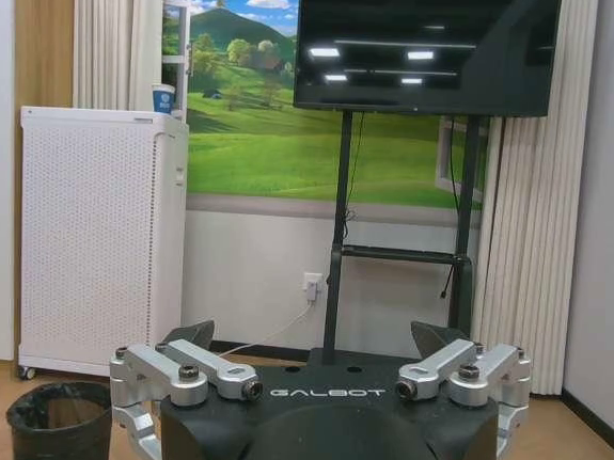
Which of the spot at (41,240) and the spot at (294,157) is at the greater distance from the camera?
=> the spot at (294,157)
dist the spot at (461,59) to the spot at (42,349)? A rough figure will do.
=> ~1.9 meters
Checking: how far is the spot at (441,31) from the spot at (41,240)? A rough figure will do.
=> ~1.7 meters
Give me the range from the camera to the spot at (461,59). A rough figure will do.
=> ~1.6 meters
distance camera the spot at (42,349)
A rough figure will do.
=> ~1.6 meters
